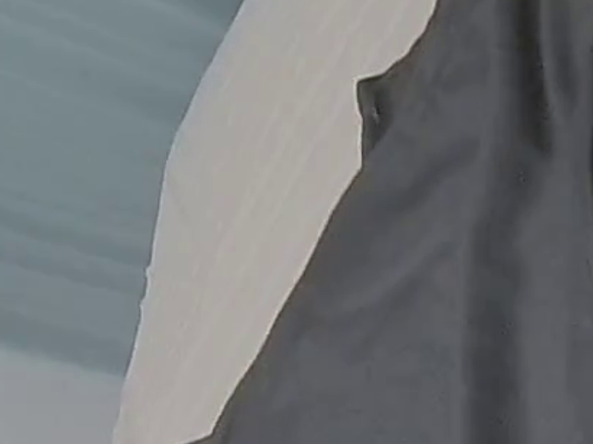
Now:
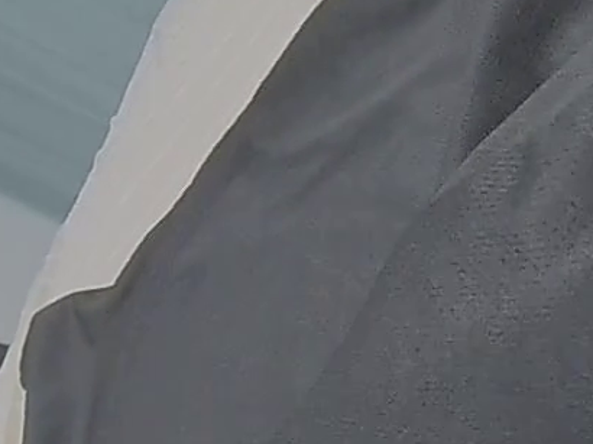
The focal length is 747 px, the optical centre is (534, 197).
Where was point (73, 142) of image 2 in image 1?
[103, 289]
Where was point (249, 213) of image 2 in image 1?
[326, 367]
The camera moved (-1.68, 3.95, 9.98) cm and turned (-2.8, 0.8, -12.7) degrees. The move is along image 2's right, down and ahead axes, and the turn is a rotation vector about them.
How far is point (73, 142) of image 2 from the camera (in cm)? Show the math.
Same point in image 1: (103, 289)
Lens distortion: too large to triangulate
Estimated depth ≈ 200.5 cm
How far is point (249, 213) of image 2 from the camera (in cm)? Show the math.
Same point in image 1: (326, 367)
Lens distortion: too large to triangulate
Estimated depth ≈ 30.3 cm
